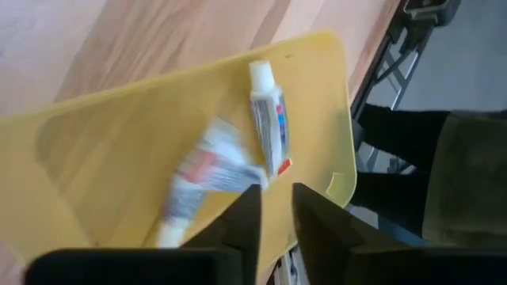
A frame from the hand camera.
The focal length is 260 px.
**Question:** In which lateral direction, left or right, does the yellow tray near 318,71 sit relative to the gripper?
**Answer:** Right

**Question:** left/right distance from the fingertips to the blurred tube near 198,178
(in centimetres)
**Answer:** 5.1cm left

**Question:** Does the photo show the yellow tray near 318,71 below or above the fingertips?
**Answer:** Above

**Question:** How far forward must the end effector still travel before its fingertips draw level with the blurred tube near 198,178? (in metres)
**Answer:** ~0.068m

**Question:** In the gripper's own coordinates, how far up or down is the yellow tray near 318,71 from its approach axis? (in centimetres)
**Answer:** 3.8cm up

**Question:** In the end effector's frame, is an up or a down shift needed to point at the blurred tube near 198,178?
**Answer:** Down

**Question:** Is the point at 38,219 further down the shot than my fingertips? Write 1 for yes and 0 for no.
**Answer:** 1

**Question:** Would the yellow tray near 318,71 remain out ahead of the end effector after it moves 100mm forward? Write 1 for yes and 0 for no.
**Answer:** 1

